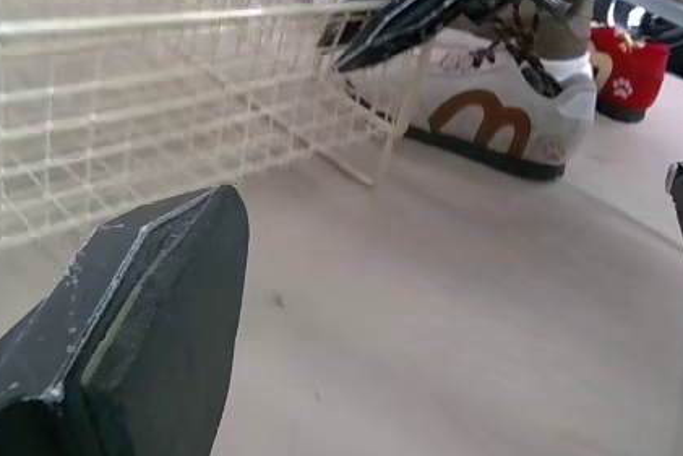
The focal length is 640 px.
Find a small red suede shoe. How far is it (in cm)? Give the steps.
Position in the image: (630, 65)
Endpoints: (610, 117), (632, 39)
Size in the image = sqrt((632 - 610)^2 + (117 - 39)^2) = 81 px
True size: about 6.9 cm
Distance = focal length * true size / size in the image = 640 * 6.9 / 81 = 54.5 cm
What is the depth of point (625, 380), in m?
0.28
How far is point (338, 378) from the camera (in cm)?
23.6
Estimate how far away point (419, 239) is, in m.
0.33
